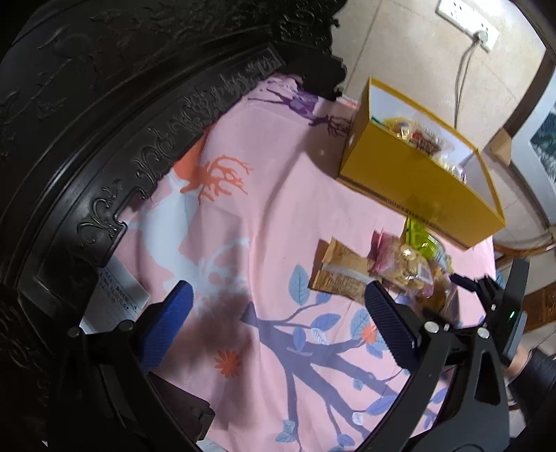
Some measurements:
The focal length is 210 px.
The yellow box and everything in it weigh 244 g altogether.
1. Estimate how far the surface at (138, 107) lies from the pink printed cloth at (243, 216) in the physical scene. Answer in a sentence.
The distance is about 7.1 in.
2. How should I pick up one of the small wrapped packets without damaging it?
Grip it gently by its sides and lift it straight up, so the wrapper doesn't tear and the contents aren't crushed.
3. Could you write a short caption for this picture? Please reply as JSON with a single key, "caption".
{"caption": "Small wrapped packets beside an open yellow box on a pink printed cloth"}
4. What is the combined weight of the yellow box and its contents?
The yellow box and its contents weigh 244 g together.
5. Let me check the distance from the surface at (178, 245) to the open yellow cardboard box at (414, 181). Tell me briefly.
Somewhere around 12.8 in.
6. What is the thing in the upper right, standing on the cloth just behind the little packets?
It is an open yellow cardboard box with some wrapped items inside.
